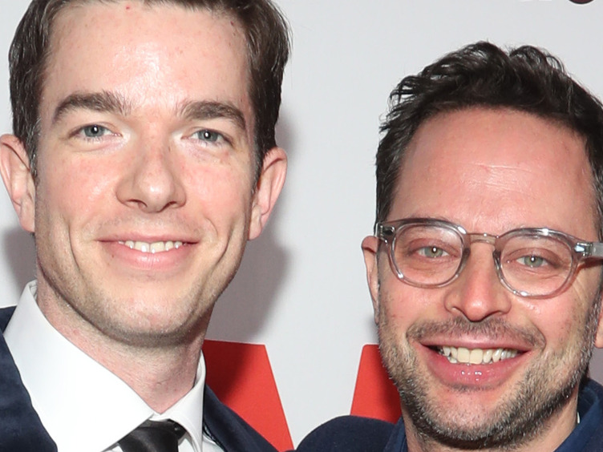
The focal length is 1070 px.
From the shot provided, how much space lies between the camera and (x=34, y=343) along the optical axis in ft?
7.83

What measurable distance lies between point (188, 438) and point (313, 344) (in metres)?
1.02

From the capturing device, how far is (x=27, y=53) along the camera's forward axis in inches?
99.5

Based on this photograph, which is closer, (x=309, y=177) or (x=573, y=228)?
(x=573, y=228)

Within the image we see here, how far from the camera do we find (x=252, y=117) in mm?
2528

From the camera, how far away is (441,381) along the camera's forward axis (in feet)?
7.98

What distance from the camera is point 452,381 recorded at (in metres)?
2.42

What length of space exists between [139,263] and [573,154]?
1037 mm

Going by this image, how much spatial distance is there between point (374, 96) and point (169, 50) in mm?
1239

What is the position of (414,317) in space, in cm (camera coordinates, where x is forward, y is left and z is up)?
(243, -26, -21)

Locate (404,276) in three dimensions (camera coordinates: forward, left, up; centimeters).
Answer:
(246, -24, -12)

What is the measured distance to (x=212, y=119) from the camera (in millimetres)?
2386

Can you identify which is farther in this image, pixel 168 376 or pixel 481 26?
pixel 481 26

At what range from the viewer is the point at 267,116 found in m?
2.62

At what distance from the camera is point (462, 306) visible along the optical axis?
2.34 meters

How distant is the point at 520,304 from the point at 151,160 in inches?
34.5

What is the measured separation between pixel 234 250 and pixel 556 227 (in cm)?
74

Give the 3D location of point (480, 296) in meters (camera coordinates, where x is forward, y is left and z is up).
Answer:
(2.33, -0.39, -0.16)

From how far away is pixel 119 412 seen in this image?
2345 mm

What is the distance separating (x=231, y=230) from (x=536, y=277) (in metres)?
0.70
